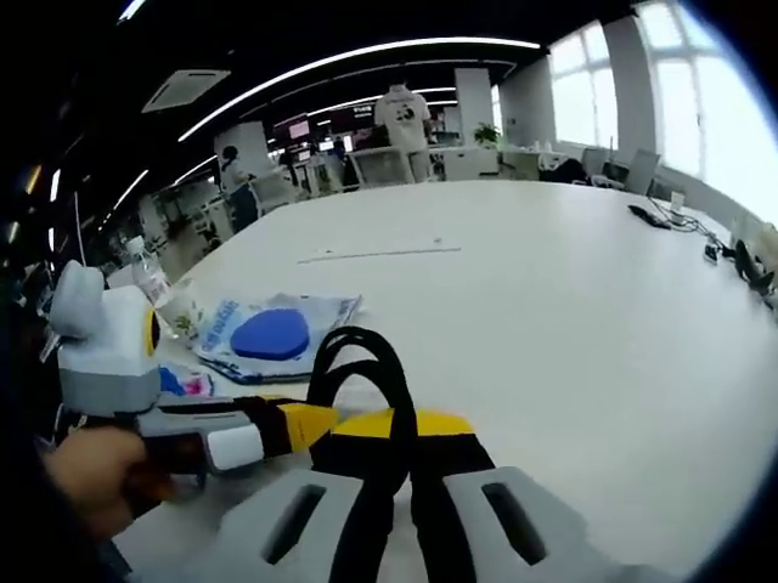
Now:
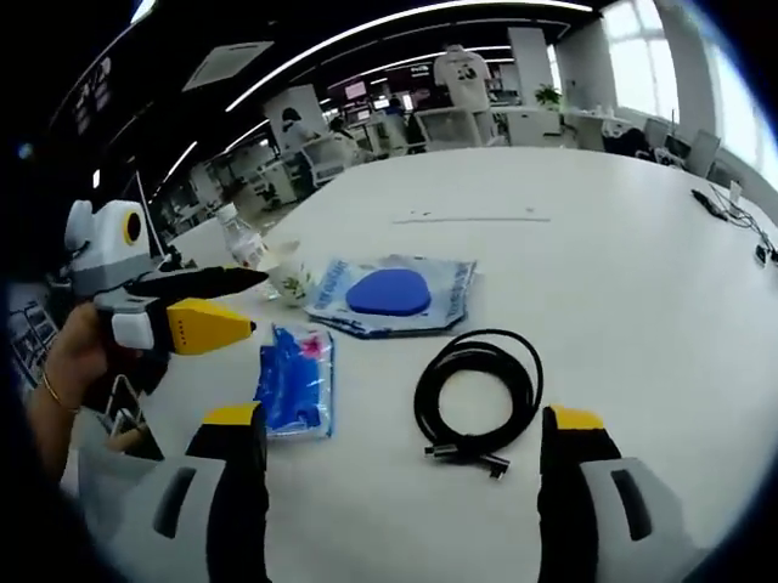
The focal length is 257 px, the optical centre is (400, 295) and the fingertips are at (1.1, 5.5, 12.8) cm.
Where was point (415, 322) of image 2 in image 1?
[286, 367]
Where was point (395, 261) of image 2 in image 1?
[282, 301]
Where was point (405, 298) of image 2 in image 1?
[283, 340]
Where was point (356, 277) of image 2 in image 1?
[244, 318]
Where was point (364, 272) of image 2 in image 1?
[251, 313]
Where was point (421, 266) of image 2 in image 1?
[305, 305]
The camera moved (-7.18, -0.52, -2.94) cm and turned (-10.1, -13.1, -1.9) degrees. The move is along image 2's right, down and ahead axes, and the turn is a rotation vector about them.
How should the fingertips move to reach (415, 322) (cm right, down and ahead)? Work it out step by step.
Same point in image 1: (286, 367)
Lens distortion: too large to triangulate
Estimated depth ≈ 27.6 cm
Right of the camera = (x - centre x) × depth / focal length = (415 - 400) × 27.6 / 257 = 1.6 cm
Down from the camera = (y - centre y) × depth / focal length = (322 - 295) × 27.6 / 257 = 2.9 cm
Offset = (right, down, depth) - fingertips = (1.6, 2.9, 27.6) - (1.1, 5.5, 12.8) = (0.5, -2.6, 14.8) cm
Between the fingers? no
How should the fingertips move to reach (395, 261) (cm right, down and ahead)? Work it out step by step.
Same point in image 1: (282, 301)
Lens distortion: too large to triangulate
Estimated depth ≈ 36.0 cm
Right of the camera = (x - centre x) × depth / focal length = (395 - 400) × 36.0 / 257 = -0.7 cm
Down from the camera = (y - centre y) × depth / focal length = (261 - 295) × 36.0 / 257 = -4.8 cm
Offset = (right, down, depth) - fingertips = (-0.7, -4.8, 36.0) - (1.1, 5.5, 12.8) = (-1.8, -10.3, 23.2) cm
Between the fingers? no
